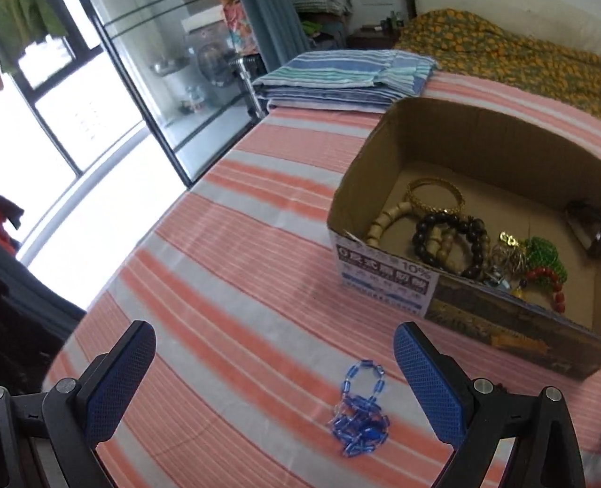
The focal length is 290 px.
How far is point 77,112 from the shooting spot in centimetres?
199.1

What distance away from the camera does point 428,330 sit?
224mm

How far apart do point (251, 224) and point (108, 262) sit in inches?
69.32

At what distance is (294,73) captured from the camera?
1.673 feet

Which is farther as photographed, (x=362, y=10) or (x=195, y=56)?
(x=195, y=56)

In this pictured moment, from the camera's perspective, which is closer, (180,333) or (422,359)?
(422,359)

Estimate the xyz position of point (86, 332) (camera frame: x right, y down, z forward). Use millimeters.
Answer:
(-278, 119, 292)

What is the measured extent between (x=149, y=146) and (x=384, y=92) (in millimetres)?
2744

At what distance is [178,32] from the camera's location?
6.714 ft

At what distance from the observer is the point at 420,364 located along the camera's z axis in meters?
0.086

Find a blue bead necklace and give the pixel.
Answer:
[360, 414]

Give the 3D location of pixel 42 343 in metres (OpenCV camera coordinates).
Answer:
(-0.795, 0.318, 0.597)

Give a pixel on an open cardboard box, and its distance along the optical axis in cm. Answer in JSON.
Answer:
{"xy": [511, 334], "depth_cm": 16.8}

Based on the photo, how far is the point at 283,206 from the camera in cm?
35.2

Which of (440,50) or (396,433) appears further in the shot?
(440,50)

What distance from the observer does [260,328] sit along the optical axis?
0.259m

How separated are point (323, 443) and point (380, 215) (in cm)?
21.8

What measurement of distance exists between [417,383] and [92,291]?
199.4 cm

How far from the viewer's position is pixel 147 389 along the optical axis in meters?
0.236
